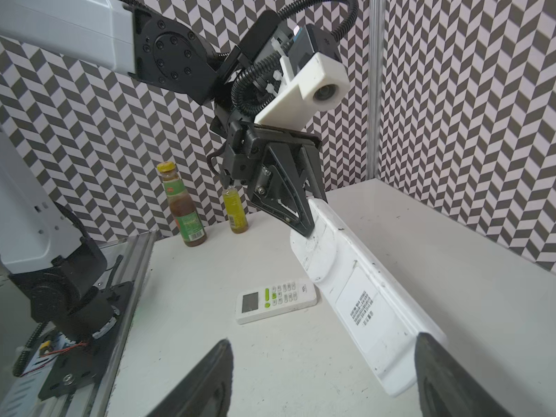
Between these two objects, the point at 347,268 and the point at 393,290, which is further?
the point at 347,268

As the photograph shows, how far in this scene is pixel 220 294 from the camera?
46.3cm

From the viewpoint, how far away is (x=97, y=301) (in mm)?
424

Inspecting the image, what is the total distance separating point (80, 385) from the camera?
0.36m

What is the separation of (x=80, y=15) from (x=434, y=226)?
64.8 centimetres

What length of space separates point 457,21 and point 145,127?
0.74 meters

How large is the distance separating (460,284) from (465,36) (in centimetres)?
46.2

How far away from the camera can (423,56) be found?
0.53 m

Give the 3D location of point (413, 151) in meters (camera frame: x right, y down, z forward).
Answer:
(0.391, -0.155, 0.622)

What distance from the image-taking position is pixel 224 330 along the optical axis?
388mm

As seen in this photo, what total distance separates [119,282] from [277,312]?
0.37m

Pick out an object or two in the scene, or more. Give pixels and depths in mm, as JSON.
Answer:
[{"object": "back panel", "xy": [362, 299], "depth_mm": 156}]

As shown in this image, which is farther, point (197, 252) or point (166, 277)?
point (197, 252)

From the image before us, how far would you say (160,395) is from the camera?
326mm

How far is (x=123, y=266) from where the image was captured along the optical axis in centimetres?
60.4

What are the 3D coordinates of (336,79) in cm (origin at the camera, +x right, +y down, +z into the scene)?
(4.7, -9.3, 17.7)

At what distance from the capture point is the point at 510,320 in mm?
287

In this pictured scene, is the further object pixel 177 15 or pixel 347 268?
pixel 177 15
